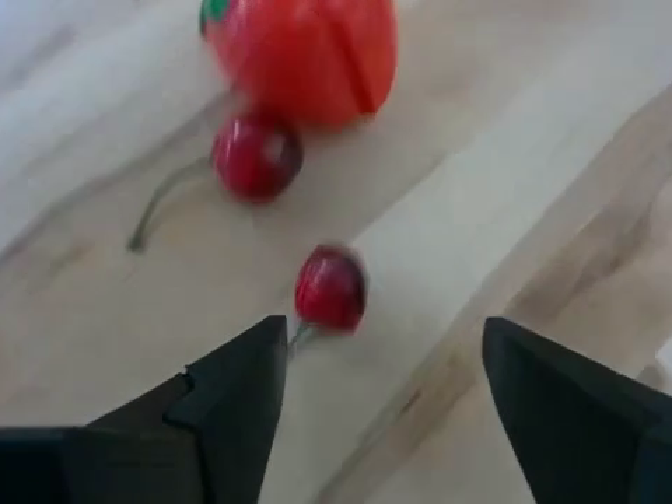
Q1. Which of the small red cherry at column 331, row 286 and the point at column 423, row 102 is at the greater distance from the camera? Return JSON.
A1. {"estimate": "point at column 423, row 102"}

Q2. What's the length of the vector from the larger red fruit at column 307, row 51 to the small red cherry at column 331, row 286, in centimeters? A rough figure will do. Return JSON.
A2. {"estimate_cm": 5}

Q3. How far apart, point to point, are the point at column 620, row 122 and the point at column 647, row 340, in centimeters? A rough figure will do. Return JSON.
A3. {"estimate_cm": 7}

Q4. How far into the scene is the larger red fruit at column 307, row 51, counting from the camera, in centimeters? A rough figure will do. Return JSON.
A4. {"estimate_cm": 10}

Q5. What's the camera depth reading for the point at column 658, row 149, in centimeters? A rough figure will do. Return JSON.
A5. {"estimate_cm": 15}

